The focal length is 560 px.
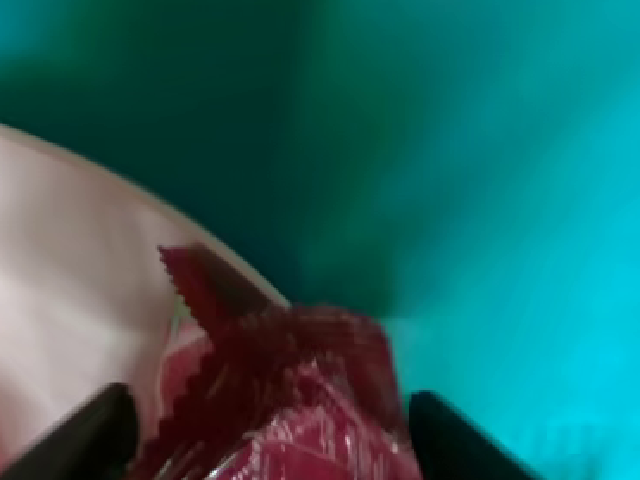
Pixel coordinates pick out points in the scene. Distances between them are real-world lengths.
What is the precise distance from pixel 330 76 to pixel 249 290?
37 mm

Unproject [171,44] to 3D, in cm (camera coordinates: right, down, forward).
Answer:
(-2.4, -3.1, 8.7)

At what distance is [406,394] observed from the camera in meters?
0.12

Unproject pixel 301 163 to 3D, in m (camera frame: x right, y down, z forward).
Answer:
(-0.003, -0.013, 0.097)

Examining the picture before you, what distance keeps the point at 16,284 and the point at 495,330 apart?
0.292 ft

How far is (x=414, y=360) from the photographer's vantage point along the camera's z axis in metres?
0.12

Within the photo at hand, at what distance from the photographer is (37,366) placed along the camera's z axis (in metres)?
0.10

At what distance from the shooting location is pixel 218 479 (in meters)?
0.07

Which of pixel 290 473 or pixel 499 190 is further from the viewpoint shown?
pixel 499 190

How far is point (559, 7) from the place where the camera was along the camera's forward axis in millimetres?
89

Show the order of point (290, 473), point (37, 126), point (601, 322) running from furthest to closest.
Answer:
point (601, 322)
point (37, 126)
point (290, 473)

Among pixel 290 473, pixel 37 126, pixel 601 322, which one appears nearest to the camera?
pixel 290 473

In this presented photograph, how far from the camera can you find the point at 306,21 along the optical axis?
0.09 m

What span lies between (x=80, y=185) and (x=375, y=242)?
0.171 ft

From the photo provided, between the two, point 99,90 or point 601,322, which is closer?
point 99,90

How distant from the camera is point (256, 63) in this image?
3.50 inches

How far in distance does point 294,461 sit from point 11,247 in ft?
0.19

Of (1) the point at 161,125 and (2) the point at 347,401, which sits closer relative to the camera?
(2) the point at 347,401

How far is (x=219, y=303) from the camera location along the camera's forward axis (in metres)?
0.08

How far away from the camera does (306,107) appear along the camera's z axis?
0.09m

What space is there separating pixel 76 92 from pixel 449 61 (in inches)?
2.41

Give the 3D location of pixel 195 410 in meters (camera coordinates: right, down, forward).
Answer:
(-0.016, 0.022, 0.073)

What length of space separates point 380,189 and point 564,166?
32 mm
